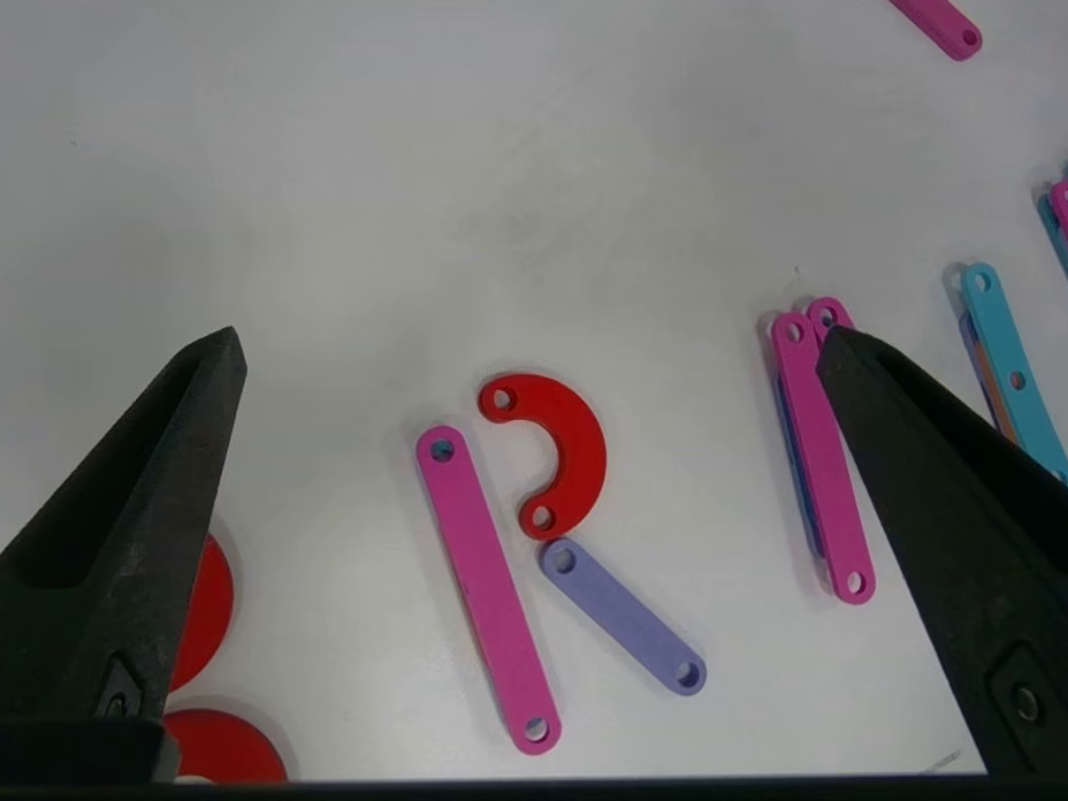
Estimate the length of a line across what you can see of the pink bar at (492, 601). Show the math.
True span: about 13.2 cm
Edge pixels: (434, 428), (542, 751)
Apparent span = sqrt((542 - 434)^2 + (751 - 428)^2) = 341 px
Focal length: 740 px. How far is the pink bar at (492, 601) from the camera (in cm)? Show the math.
Distance from the camera = focal length * true span / apparent span = 740 * 13.2 / 341 = 28.6 cm
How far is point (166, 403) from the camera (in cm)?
10.2
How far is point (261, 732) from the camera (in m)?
0.27
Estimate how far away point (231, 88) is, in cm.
30.6
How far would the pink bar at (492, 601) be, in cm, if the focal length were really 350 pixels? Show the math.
Distance from the camera = focal length * true span / apparent span = 350 * 13.2 / 341 = 13.5 cm
